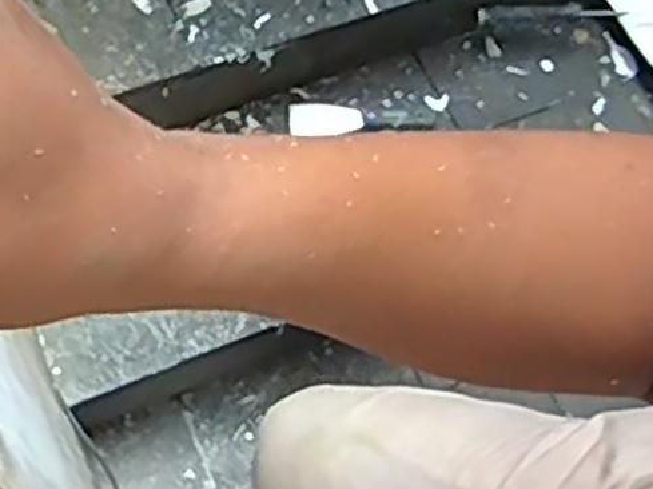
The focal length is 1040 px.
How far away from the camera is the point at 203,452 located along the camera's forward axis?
1.352m

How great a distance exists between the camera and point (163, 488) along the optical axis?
1312 millimetres

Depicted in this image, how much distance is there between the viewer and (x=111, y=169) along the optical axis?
25.1cm

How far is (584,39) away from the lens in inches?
57.39

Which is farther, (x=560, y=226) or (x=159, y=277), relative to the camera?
(x=560, y=226)

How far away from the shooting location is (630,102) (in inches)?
56.40

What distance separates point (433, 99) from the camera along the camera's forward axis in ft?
4.632

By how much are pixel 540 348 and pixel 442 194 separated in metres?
0.080

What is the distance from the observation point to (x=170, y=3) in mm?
1273

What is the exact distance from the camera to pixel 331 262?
30.3 cm

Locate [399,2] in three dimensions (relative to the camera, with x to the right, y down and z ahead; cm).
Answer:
(9.3, -30.8, 130.8)

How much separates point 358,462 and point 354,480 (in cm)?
1.3

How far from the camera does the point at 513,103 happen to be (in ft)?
4.657

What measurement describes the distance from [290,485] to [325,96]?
0.689 metres

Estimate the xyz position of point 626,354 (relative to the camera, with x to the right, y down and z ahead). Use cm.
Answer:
(10.9, 3.9, 38.2)

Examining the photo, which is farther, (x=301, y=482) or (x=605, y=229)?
(x=301, y=482)

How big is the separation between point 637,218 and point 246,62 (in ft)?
3.084

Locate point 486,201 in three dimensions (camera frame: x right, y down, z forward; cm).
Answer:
(5.2, -1.4, 33.9)

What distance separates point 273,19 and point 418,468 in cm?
71.2

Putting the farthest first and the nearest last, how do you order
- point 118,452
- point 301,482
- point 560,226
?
point 118,452 → point 301,482 → point 560,226

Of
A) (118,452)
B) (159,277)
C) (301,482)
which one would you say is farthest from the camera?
(118,452)

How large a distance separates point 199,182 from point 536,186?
0.127 m
